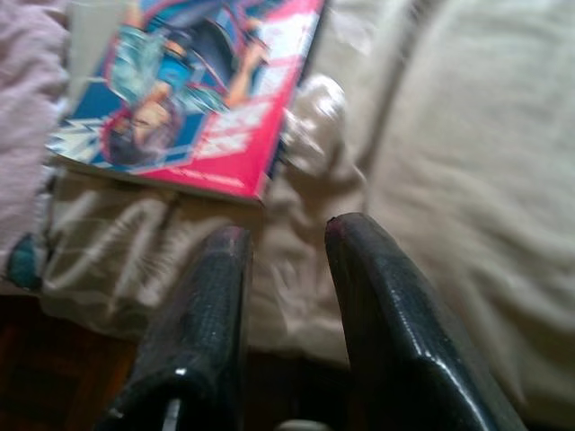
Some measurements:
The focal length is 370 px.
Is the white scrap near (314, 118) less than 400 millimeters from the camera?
Yes
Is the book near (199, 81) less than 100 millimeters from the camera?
No
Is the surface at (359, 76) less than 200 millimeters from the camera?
No
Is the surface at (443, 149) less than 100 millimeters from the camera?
No
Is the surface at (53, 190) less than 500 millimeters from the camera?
Yes
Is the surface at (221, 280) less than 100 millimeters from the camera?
Yes
